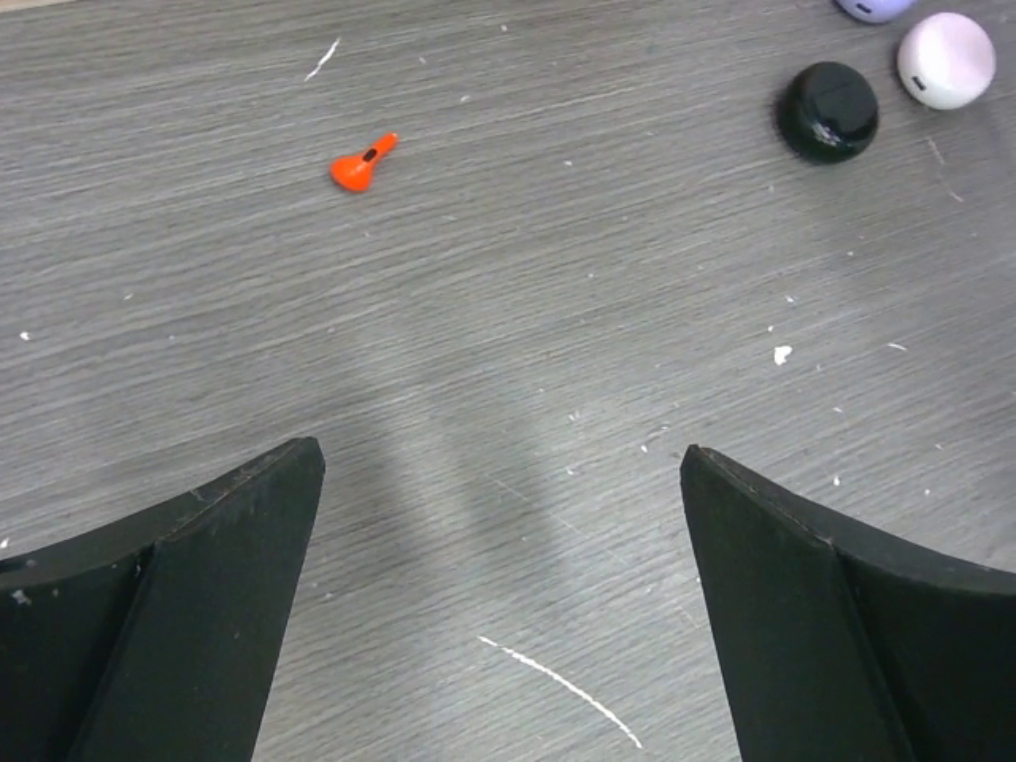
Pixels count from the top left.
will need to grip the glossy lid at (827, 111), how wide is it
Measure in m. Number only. 0.046
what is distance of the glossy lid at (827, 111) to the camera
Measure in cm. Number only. 29.0
